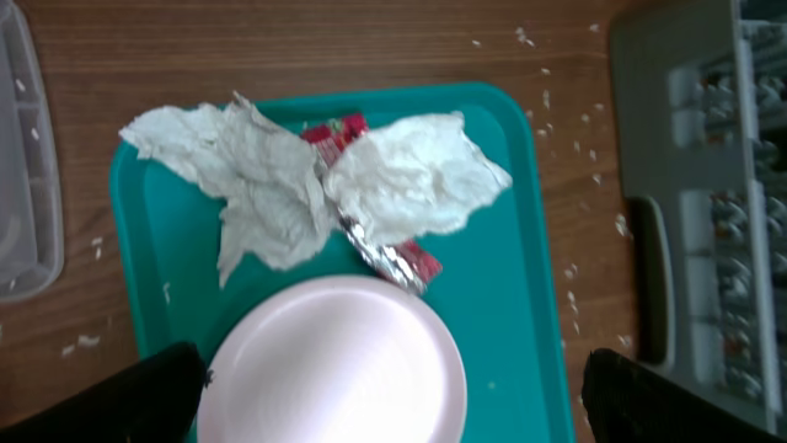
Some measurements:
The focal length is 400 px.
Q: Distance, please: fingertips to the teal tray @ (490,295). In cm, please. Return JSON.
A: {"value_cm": 24.8}
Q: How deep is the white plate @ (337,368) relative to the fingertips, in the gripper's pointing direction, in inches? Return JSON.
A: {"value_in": 5.7}
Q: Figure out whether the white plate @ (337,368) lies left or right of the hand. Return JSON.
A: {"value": "left"}
